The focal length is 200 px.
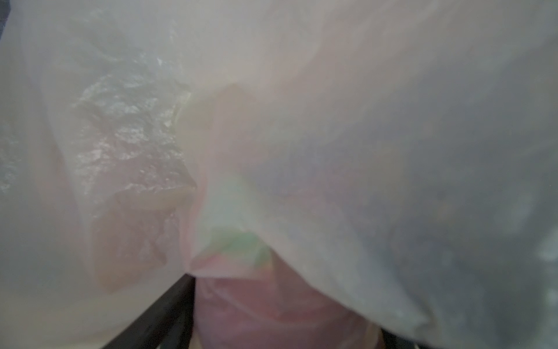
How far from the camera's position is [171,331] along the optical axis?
0.237 ft

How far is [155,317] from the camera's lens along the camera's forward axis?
6.6cm

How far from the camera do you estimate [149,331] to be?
6.2 centimetres

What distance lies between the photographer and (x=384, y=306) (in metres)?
0.083

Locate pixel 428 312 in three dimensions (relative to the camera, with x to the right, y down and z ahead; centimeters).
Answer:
(8.6, 7.7, 11.5)

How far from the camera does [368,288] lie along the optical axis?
0.116 m

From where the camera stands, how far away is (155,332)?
2.49 inches

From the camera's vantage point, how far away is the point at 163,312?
0.068m

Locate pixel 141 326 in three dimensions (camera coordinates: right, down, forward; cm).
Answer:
(-4.5, 4.6, 6.3)

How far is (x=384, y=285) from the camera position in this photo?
8.3cm

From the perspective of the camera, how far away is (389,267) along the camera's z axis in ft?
0.462
